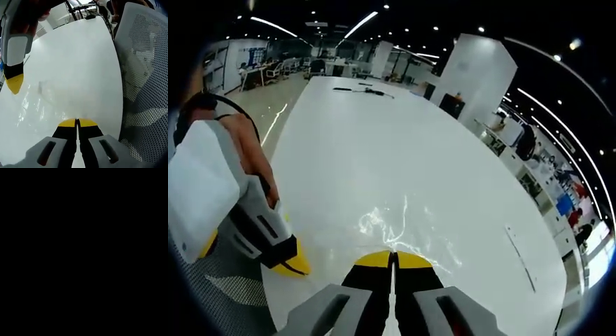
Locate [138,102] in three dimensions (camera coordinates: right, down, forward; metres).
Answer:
(0.108, 0.035, 0.113)

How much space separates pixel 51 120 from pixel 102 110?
12.4 centimetres

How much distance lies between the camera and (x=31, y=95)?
22.1 cm

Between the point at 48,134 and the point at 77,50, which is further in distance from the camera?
the point at 77,50

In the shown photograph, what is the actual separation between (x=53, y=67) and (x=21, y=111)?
0.224 m

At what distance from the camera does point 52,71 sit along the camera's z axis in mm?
241

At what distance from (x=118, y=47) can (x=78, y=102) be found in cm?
20.1

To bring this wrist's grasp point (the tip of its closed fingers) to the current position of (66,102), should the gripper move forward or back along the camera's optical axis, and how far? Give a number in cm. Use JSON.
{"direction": "forward", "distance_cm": 4.5}

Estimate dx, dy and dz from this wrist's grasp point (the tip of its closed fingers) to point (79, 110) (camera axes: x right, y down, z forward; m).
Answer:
(0.007, 0.005, 0.029)

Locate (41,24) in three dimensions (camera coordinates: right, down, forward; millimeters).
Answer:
(-1911, -2875, 2265)

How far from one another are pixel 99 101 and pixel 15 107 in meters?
0.366

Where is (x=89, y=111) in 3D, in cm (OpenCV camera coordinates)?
(1.1, 5.6, 14.5)

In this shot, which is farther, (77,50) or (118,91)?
(77,50)

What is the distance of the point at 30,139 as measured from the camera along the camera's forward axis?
13.6cm

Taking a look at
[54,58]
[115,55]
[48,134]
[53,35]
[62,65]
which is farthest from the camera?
[53,35]

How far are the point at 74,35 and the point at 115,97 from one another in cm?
36.5

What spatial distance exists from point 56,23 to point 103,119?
16.057 ft

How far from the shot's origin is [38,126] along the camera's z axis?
155 mm

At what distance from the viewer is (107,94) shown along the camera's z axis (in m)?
0.151

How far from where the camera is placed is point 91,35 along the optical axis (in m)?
0.285

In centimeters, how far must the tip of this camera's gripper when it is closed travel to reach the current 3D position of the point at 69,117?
3.7

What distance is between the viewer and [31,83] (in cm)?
25.5

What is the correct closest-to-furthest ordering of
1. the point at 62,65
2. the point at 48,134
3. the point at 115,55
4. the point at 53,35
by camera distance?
1. the point at 48,134
2. the point at 115,55
3. the point at 62,65
4. the point at 53,35

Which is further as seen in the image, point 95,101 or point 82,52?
point 82,52

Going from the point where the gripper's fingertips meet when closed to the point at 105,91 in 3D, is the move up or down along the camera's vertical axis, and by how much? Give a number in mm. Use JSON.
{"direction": "up", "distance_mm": 35}

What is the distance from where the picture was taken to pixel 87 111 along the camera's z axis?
14.5 centimetres

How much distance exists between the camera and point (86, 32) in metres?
0.319
